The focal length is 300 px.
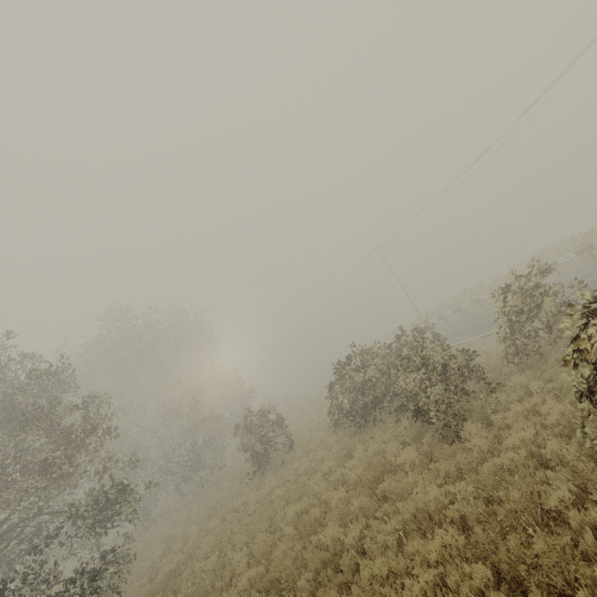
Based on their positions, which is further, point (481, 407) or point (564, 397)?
point (481, 407)

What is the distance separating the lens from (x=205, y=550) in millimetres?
11695

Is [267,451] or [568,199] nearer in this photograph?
[267,451]

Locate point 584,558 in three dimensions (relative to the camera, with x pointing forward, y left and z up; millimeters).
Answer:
(4125, -3951, -3590)

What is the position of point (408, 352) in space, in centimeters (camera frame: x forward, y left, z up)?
(1006, -369, -181)

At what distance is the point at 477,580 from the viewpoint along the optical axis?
440 cm

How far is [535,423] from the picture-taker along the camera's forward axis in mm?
7254

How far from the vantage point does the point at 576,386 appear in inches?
200

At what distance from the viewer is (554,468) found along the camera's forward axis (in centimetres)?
581

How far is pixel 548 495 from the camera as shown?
4.93m

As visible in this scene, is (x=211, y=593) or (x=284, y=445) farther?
(x=284, y=445)

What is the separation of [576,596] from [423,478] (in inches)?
175

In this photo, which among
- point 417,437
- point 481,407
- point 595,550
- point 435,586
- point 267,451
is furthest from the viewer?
point 267,451

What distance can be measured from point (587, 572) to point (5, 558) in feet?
52.3

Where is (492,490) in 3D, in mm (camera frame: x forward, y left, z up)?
(5832, -3782, -3745)

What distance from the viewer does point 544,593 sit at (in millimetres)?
3637

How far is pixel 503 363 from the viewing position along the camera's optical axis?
10.6m

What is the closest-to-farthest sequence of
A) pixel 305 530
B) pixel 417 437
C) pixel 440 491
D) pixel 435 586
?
pixel 435 586 < pixel 440 491 < pixel 305 530 < pixel 417 437

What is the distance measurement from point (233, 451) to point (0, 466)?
29152mm

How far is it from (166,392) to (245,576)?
932 inches

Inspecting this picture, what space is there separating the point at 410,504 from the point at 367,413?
23.6 feet

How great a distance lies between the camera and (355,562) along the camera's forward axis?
6.73 metres

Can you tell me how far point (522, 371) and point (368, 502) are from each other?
6.54 m
